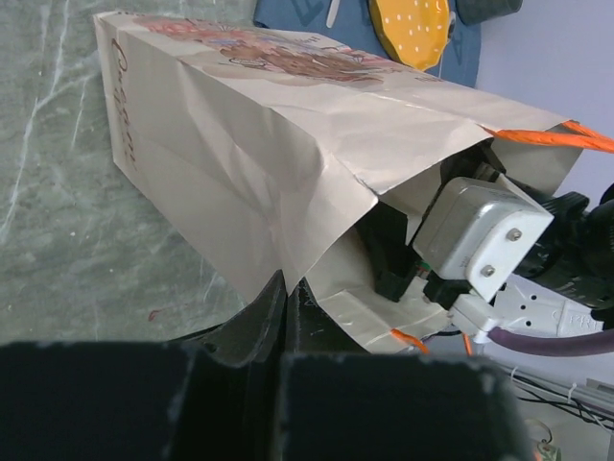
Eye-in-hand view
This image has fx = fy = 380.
> Find the distance between pixel [122, 281] and the camera.
Options: 15.6 cm | 7.2 cm | 74.1 cm | 34.0 cm
34.0 cm
> Say how far pixel [255, 117] is from pixel [546, 26].
Options: 141.7 cm | 246.5 cm | 428.8 cm | 81.5 cm
81.5 cm
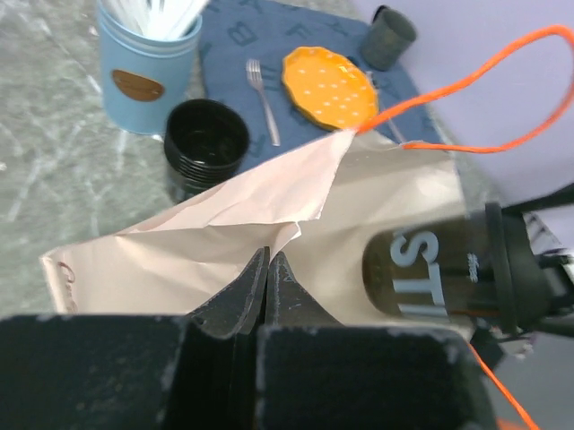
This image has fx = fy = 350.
> Find the distance between pixel [299, 195] and the camera.
Options: 14.7 cm | 30.0 cm
14.7 cm
> Say how far pixel [299, 195] is from pixel [259, 44].
Options: 58.2 cm | 28.6 cm
58.2 cm
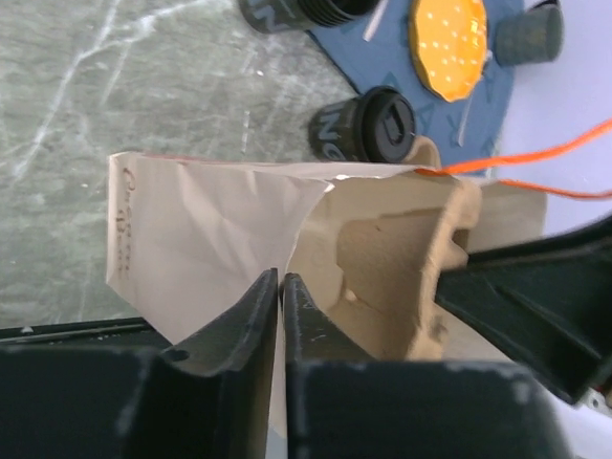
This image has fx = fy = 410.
> Find the distance between pixel [24, 82] and the camera.
Options: 29.8 cm | 13.7 cm
29.8 cm
> Say how far pixel [198, 247] is from pixel [389, 20].
Options: 21.8 cm | 47.2 cm
47.2 cm
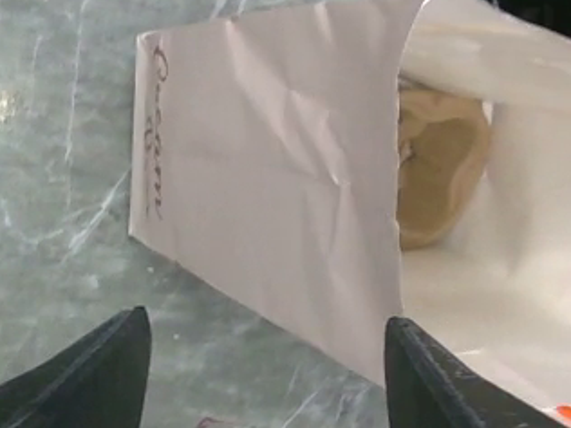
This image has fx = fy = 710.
> Find the distance between pixel [416, 331] and the camera.
Options: 13.0 cm | 18.3 cm
13.0 cm
> Say how far pixel [174, 268] is from pixel [89, 340].
Options: 67.6 cm | 14.8 cm | 31.6 cm
31.6 cm
